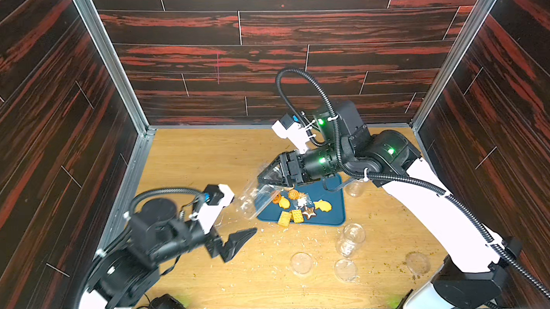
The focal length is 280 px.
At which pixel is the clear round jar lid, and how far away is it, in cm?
(421, 266), 85.6 cm
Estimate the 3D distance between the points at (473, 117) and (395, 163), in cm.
68.1
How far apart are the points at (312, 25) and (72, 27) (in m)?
0.712
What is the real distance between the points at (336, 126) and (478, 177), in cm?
71.4
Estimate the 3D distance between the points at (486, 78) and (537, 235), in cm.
45.6
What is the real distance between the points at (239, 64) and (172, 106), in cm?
35.3
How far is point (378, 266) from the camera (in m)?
0.856
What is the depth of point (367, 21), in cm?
89.1
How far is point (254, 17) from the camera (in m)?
0.874
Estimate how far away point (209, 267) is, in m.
0.862
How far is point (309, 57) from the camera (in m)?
0.988
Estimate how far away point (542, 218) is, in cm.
68.5
